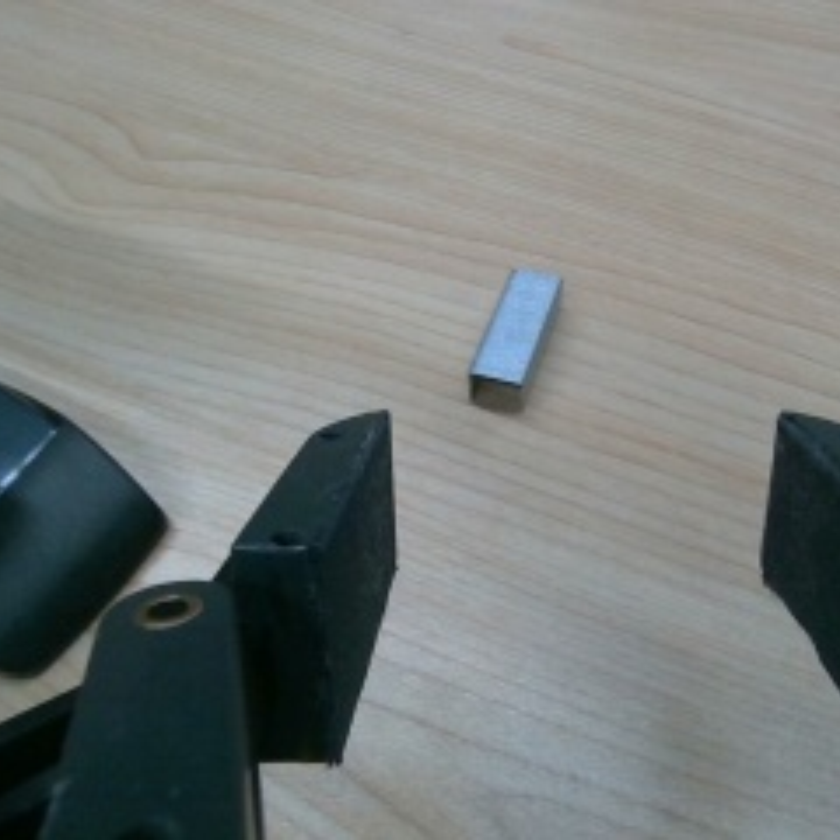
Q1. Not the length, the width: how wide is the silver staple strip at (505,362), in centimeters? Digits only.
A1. 1.3

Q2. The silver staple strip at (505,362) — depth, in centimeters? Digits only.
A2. 16.7

